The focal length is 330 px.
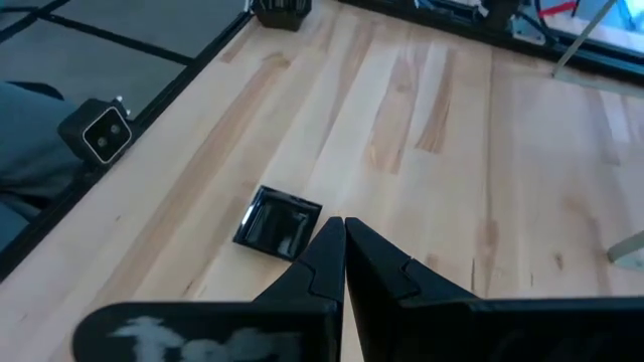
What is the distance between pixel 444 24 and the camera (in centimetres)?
53.5

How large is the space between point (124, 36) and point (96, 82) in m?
0.400

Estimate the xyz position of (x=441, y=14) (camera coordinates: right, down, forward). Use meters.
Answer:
(0.199, -0.270, 0.532)

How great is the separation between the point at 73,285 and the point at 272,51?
0.356 metres

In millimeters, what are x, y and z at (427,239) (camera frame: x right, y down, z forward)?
(103, 58, 314)

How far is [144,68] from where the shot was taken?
1650mm

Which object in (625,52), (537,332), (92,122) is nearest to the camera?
(537,332)

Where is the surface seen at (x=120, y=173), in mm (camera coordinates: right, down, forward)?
(-196, -6, 318)

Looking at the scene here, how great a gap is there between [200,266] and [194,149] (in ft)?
0.430

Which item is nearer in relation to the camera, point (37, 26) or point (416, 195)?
point (416, 195)

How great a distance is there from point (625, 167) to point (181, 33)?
204.8 cm

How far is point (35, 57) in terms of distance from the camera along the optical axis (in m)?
1.622

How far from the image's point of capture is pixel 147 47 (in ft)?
5.763

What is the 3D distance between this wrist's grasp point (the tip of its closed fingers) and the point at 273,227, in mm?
193

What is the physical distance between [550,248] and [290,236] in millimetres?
259

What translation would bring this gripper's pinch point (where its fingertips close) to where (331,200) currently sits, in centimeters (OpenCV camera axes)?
(0.1, 0.3, 21.8)

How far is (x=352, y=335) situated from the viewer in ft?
0.844

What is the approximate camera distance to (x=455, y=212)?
13.22 inches

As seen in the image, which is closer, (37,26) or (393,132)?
(393,132)

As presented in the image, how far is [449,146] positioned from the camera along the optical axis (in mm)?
390

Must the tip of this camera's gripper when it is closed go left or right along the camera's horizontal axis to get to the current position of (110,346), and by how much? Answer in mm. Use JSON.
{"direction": "left", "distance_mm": 34}

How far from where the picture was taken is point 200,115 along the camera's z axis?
375 millimetres

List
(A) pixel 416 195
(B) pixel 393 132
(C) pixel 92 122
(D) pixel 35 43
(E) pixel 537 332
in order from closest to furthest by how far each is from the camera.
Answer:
(E) pixel 537 332, (C) pixel 92 122, (A) pixel 416 195, (B) pixel 393 132, (D) pixel 35 43

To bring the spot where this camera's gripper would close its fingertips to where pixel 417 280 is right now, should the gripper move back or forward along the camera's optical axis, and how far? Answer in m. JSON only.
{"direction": "back", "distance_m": 0.045}

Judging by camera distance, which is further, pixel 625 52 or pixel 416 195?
pixel 625 52

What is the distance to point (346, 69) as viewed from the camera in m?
0.454

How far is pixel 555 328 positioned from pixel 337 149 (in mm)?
336
